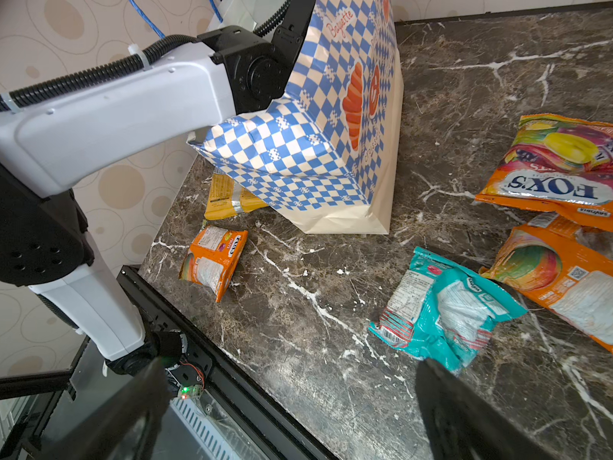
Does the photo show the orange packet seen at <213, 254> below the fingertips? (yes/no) no
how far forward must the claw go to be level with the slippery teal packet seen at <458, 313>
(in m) 0.174 m
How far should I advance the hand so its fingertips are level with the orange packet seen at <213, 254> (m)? 0.371 m
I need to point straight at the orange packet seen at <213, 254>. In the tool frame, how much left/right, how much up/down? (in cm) left: 16.0 cm, down: 18.4 cm
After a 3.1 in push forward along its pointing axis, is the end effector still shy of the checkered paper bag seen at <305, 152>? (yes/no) yes
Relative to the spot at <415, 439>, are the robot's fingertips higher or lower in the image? higher
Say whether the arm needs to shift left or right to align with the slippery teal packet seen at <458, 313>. right
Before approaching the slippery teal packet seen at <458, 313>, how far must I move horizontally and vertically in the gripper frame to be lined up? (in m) right: 0.199 m, down: 0.137 m
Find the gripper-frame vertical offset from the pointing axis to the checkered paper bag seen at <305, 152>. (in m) up: 0.039 m
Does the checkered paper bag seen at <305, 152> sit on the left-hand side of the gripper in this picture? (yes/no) no
